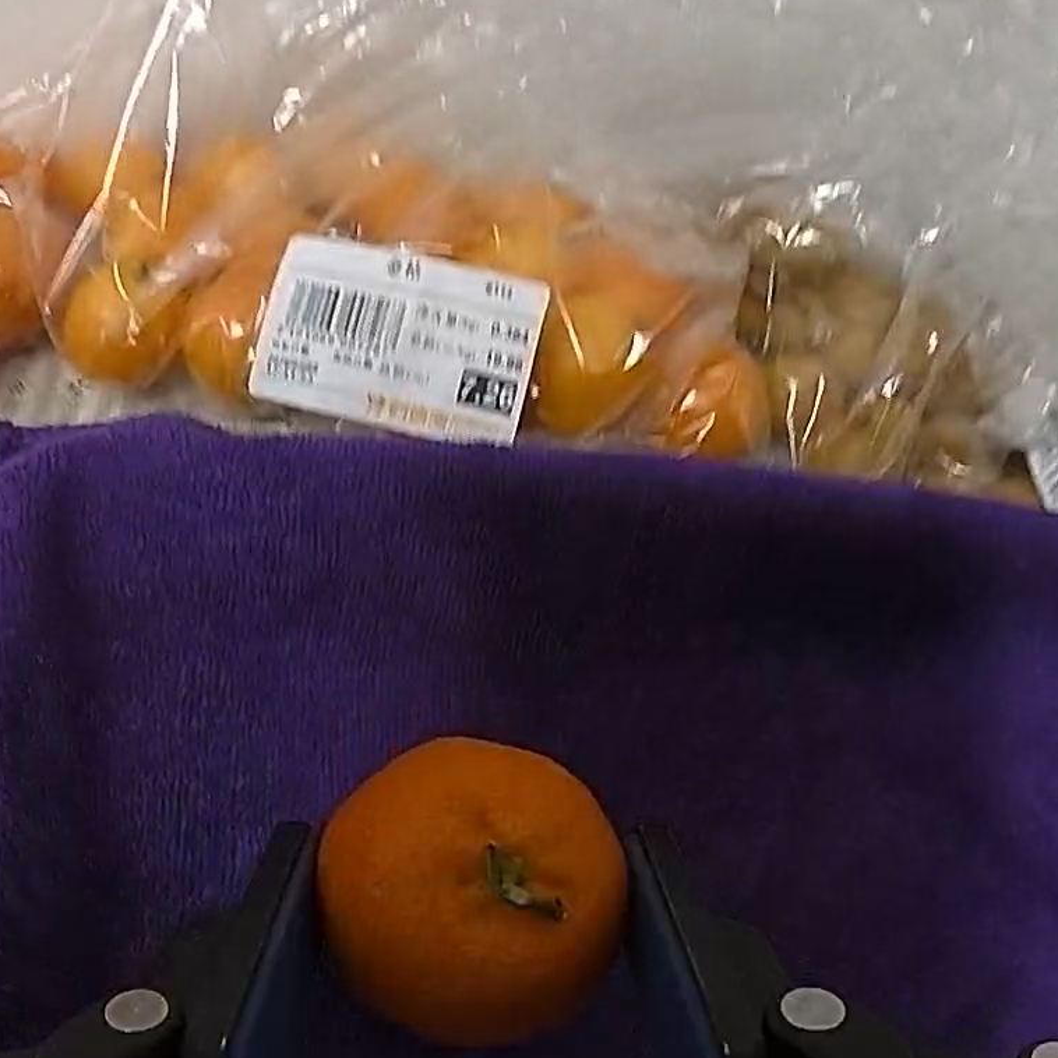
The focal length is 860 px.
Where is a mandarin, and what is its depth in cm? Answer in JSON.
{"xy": [471, 889], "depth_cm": 9.6}
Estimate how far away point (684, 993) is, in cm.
7.8
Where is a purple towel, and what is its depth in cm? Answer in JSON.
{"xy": [626, 637], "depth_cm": 15.0}
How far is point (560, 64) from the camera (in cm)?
17.4
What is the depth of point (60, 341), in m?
0.172
